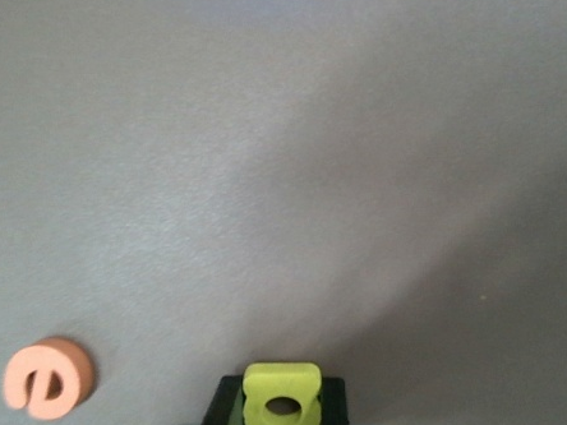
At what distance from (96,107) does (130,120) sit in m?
0.012

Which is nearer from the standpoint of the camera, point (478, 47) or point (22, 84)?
point (478, 47)

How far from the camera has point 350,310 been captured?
0.155 metres

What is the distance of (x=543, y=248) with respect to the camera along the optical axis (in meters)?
0.144

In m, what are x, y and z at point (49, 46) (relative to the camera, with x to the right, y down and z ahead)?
(-0.074, -0.053, 0.163)

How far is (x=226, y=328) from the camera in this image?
16.2cm

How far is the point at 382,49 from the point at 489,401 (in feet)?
0.376

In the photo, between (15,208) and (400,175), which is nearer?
(400,175)

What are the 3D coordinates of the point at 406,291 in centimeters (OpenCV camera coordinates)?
(3.9, 2.5, 15.2)

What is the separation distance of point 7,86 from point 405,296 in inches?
5.70

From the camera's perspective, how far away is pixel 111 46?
0.160m

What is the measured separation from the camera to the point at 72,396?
0.165 meters

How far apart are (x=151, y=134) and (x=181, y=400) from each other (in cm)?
8.8

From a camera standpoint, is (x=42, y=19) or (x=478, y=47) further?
(x=42, y=19)

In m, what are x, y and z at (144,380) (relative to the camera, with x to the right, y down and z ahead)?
(-0.046, 0.057, 0.167)

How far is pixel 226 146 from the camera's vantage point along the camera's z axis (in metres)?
0.157

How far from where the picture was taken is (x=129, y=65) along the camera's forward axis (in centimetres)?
15.9

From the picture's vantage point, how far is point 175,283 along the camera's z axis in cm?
16.3

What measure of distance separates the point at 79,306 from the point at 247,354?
0.059 m

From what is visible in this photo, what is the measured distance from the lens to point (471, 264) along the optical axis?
0.148 meters

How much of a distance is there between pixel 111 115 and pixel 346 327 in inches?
3.96
